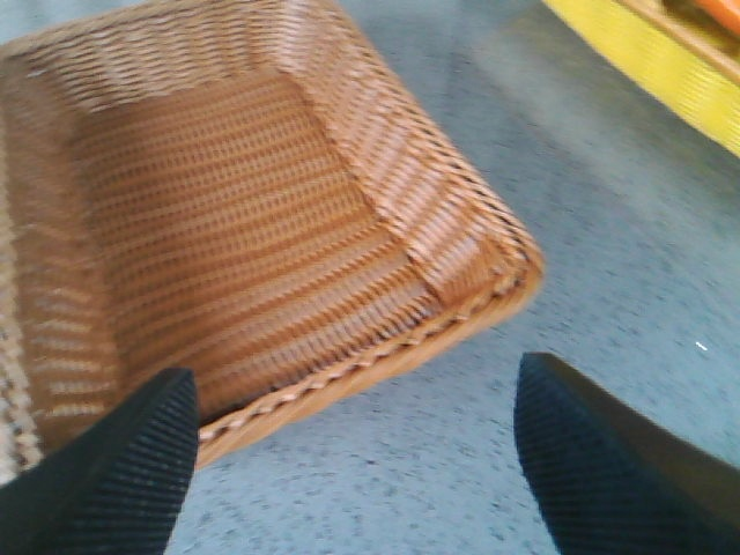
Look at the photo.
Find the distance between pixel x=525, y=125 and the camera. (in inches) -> 16.8 in.
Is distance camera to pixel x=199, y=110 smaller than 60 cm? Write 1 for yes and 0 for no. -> 1
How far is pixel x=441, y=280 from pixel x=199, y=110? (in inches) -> 9.1 in.
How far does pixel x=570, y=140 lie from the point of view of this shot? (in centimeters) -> 41.4 cm.
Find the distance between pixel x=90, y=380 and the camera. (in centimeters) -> 27.5 cm.
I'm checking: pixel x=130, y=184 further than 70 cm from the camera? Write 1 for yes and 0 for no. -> 0
